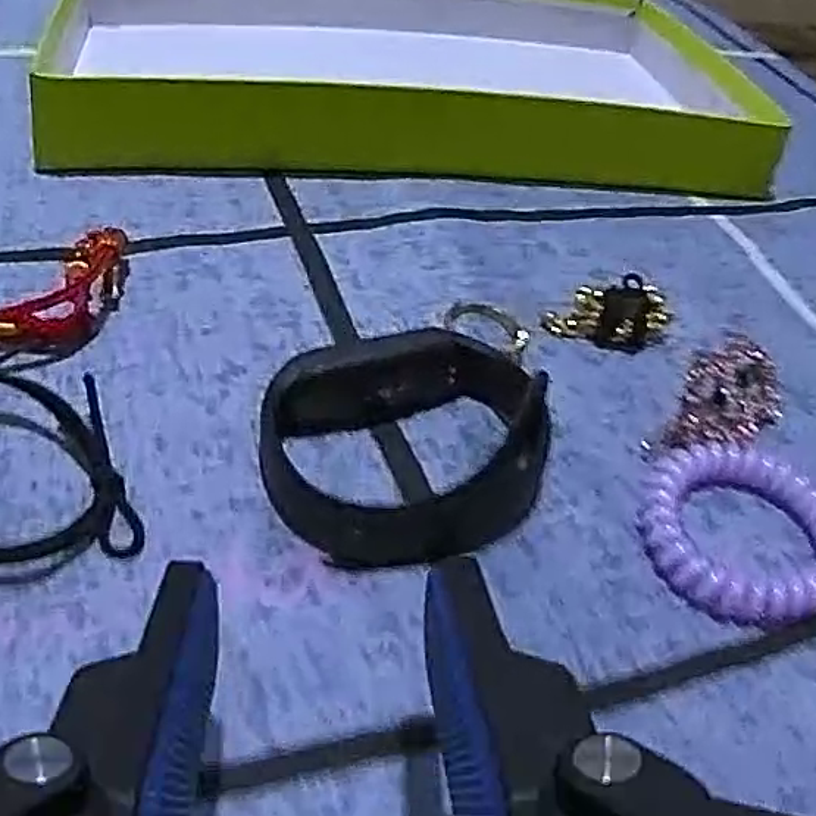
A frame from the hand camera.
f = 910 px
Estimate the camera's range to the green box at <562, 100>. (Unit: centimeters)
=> 29.1 cm
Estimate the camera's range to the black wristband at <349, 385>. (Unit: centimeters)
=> 20.3 cm
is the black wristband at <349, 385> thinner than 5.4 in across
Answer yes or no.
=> yes
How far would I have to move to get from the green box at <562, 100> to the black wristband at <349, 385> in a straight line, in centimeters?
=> 14.9 cm
